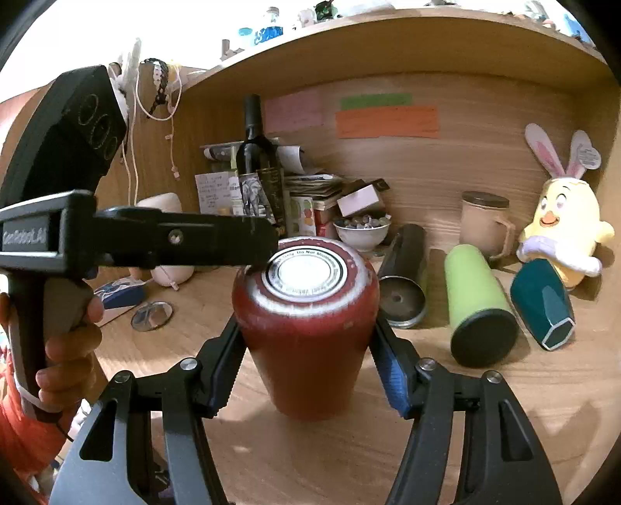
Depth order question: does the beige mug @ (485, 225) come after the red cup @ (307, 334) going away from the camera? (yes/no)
Yes.

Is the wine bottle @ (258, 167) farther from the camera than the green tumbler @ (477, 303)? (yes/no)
Yes.

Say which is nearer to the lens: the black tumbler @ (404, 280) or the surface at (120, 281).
The black tumbler @ (404, 280).

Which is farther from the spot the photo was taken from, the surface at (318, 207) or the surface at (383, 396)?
The surface at (318, 207).

